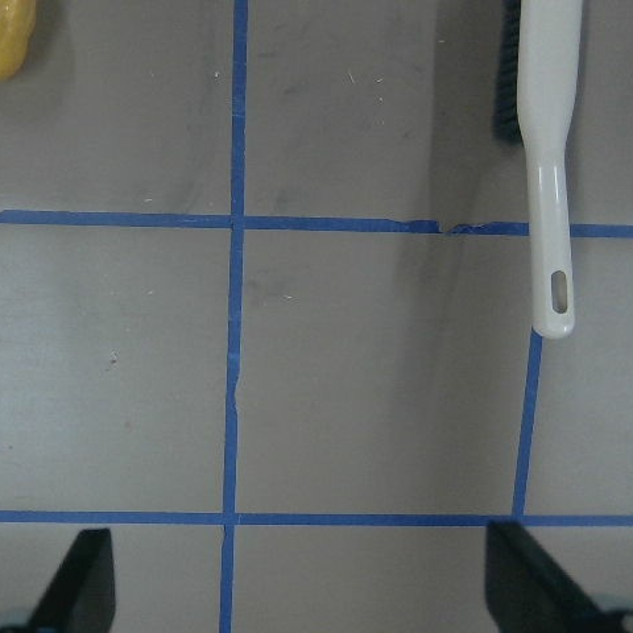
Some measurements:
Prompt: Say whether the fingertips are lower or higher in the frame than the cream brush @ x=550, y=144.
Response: lower

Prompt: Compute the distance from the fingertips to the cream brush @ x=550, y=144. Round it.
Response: roughly 35 cm

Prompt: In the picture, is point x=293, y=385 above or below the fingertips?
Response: above

